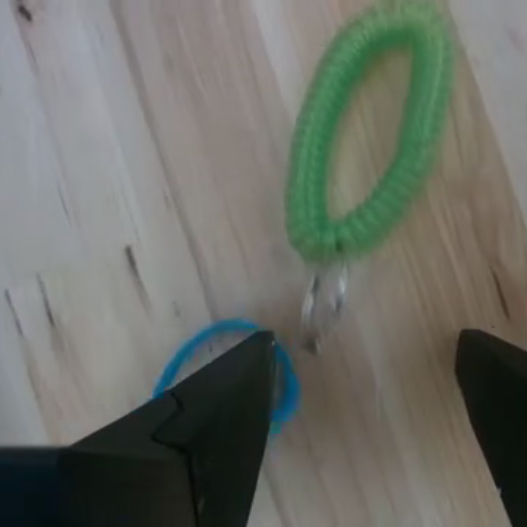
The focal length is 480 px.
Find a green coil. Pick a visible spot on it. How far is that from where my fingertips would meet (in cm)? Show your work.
Where the fingertips would meet: pixel (375, 351), depth ≈ 11.0 cm
Green coil: pixel (404, 24), depth ≈ 9.2 cm
Ahead = object depth − fingertip depth = 9.2 − 11.0 = -1.8 cm
Right of the fingertips ≈ 0.4 cm
Down from the fingertips ≈ -6.7 cm
Distance = √(ahead² + right² + down²) = √((-1.8)² + 0.4² + (-6.7)²) = 6.9 cm
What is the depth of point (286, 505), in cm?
10.0
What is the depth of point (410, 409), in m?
0.096
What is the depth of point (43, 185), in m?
0.105
